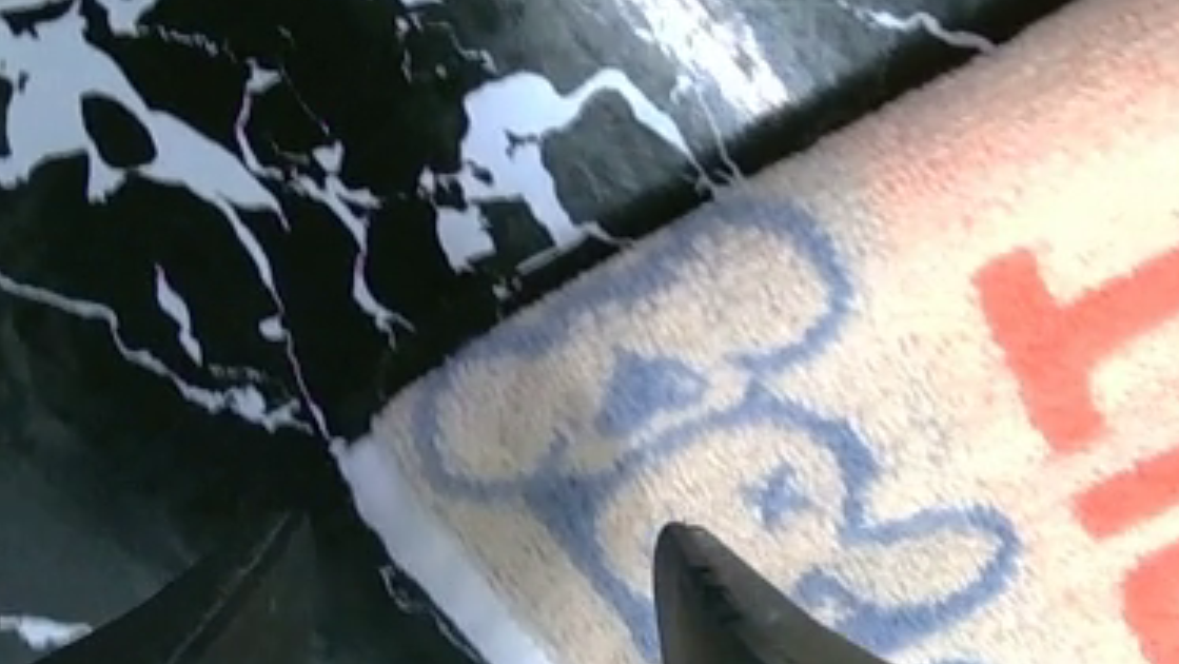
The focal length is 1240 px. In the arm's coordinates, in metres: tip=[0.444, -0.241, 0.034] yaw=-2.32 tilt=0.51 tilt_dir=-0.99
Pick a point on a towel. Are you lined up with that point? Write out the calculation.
Towel: pixel (1085, 377)
Going straight down, the gripper lands at: (474, 520)
Error right in the picture ≈ 0.078 m
Error up in the picture ≈ 0.017 m
Picture right, in the arm's axes = (cos(yaw), sin(yaw)) = (cos(-2.32), sin(-2.32)) = (-0.681, -0.732)
Picture up, in the arm's axes = (-sin(yaw), cos(yaw)) = (0.732, -0.681)
Move = error right × picture right + error up × picture up = 0.078 × (-0.681, -0.732) + 0.017 × (0.732, -0.681) = (-0.041, -0.069) m
Target = tip + move = (0.444, -0.241) + (-0.041, -0.069) = (0.403, -0.310) m
Distance to move = √((-0.041)² + (-0.069)²) = 0.080 m
Lined up (within 0.02 m)? 0.080 ≥ 0.02, so no
